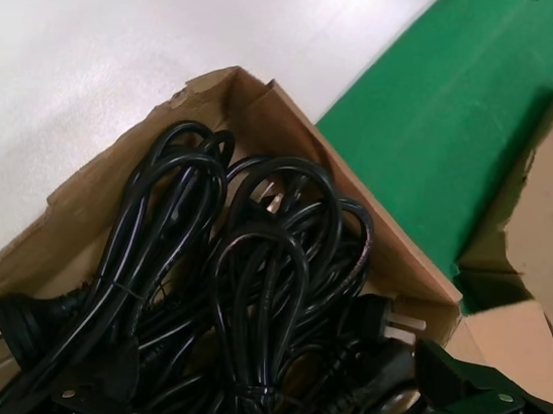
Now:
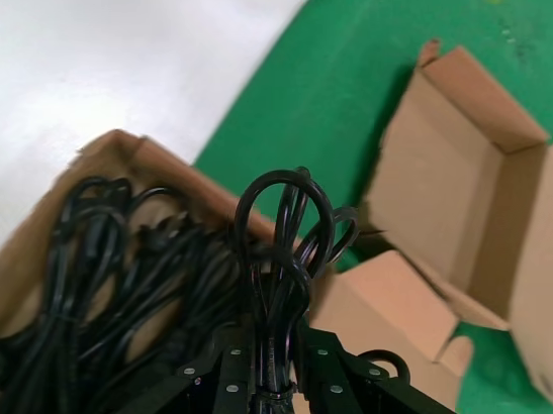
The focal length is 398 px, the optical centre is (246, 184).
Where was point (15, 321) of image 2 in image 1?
[57, 281]
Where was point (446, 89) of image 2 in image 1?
out of view
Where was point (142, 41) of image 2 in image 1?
out of view
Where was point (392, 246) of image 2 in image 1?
[530, 295]
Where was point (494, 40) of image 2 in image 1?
out of view
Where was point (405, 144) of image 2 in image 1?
[536, 178]
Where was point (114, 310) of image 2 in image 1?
[186, 296]
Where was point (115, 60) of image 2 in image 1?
out of view
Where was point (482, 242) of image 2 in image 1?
out of view
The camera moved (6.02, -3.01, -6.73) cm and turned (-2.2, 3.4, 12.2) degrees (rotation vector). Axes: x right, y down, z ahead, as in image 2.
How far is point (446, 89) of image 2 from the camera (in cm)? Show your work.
In image 1: out of view, so can't triangulate
Depth by eye ~ 48.0 cm
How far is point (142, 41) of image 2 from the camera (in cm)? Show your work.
In image 1: out of view, so can't triangulate
Depth by eye ~ 34.8 cm
